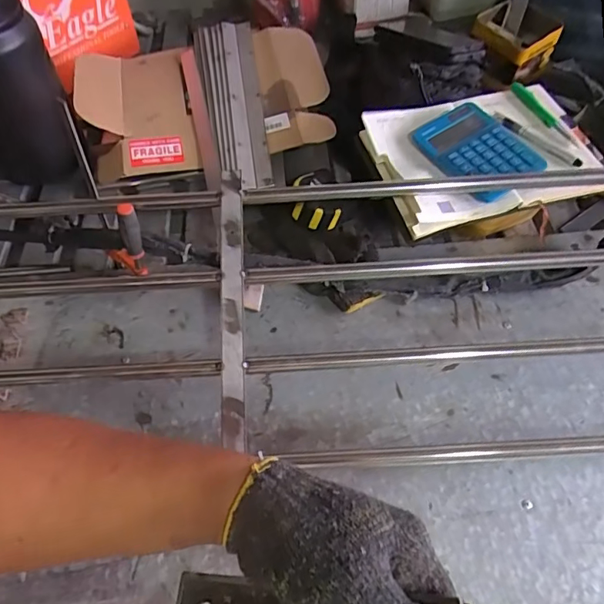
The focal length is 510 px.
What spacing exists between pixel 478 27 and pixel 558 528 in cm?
71.4

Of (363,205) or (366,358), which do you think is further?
(363,205)

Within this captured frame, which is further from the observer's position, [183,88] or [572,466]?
[183,88]

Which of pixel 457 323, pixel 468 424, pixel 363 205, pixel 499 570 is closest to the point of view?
pixel 499 570

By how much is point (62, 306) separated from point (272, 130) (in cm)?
37.5

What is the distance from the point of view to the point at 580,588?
0.462 meters

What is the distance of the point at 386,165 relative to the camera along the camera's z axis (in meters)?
0.656

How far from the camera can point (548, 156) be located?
62.1cm

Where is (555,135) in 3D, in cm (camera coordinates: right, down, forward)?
(32.6, -21.4, 65.0)

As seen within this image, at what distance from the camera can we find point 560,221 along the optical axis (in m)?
0.706

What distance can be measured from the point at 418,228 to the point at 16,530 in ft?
1.593

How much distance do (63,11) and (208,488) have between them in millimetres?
877

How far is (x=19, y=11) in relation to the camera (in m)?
0.603

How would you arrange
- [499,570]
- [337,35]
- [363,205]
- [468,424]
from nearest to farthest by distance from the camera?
[499,570] < [468,424] < [363,205] < [337,35]

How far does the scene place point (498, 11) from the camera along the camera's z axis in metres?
0.825

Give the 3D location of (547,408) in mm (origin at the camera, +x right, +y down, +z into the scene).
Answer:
(268, 117, 554)

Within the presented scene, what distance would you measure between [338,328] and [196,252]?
0.645ft

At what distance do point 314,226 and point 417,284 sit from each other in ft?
0.534

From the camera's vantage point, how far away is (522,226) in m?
0.713

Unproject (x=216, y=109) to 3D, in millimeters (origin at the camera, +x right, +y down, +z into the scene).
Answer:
(-128, -291, 759)

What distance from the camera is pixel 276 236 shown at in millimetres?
698

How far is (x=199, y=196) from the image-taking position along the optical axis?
1.895 feet
